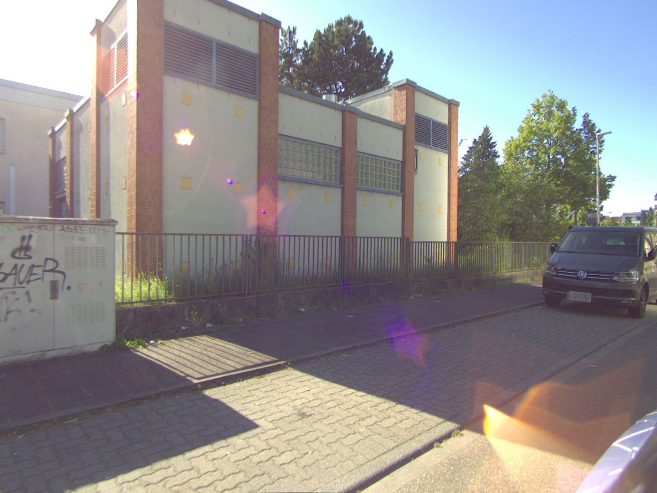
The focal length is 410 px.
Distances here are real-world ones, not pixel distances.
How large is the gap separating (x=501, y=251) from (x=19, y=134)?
21023 millimetres

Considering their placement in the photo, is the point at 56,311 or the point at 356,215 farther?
the point at 356,215

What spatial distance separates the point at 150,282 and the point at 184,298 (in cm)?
64

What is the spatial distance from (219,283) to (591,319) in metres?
7.44

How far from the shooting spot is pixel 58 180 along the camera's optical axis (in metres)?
13.1

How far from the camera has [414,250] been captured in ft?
43.5

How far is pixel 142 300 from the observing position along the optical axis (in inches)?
233

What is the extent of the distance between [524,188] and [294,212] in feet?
55.8

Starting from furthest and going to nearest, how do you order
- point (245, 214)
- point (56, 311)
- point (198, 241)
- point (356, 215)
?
point (356, 215)
point (245, 214)
point (198, 241)
point (56, 311)

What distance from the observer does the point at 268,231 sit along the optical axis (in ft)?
30.4

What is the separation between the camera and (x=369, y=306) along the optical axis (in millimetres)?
8745

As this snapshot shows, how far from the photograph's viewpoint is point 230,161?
8.62m

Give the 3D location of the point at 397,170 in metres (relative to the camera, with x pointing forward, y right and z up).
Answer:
(12.96, 2.15, 2.29)

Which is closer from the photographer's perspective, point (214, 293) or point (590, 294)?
point (214, 293)

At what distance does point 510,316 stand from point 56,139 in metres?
14.2

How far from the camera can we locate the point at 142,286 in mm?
6200

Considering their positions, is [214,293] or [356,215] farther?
[356,215]

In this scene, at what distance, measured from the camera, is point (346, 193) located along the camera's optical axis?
434 inches

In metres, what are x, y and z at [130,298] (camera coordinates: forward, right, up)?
(5.92, -2.97, -0.74)

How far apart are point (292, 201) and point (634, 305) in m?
7.63

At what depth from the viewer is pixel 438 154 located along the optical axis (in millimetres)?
14410

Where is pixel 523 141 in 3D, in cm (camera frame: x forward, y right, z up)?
(3641, 1677, 870)

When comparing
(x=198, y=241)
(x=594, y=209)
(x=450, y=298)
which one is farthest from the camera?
(x=594, y=209)
